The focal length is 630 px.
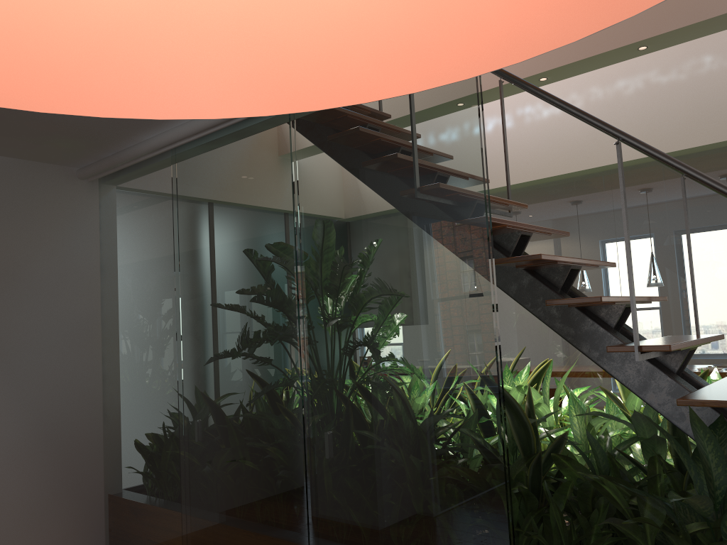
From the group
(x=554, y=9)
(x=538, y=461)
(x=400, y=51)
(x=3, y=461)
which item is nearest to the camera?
(x=554, y=9)

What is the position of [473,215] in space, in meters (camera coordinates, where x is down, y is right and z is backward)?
(-0.19, 0.37, -2.12)

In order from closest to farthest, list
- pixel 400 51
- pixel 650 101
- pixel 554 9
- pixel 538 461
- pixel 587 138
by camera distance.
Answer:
pixel 554 9 < pixel 400 51 < pixel 538 461 < pixel 650 101 < pixel 587 138

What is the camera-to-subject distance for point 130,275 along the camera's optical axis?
3632mm

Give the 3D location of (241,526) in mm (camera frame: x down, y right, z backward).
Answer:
(1159, -557, -2866)

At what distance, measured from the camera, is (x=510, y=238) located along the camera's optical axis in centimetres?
267

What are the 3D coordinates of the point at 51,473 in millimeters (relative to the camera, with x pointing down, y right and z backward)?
(1130, -1752, -3536)

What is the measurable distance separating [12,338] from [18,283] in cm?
30

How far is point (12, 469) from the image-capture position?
3387 millimetres

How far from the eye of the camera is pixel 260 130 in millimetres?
2860

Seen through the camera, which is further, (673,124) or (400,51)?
(673,124)

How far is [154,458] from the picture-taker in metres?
3.41

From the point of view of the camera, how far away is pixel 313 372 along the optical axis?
2.59 meters

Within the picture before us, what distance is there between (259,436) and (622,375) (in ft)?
5.05

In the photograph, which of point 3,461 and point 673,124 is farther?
point 673,124

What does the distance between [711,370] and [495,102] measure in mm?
2345

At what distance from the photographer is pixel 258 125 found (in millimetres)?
2873

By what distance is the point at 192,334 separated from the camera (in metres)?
3.15

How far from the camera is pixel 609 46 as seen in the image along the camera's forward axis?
3.40 meters

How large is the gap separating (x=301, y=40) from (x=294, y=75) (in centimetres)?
2

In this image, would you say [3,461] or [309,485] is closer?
[309,485]

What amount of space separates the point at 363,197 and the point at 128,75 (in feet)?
7.20

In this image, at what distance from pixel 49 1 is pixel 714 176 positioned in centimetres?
431
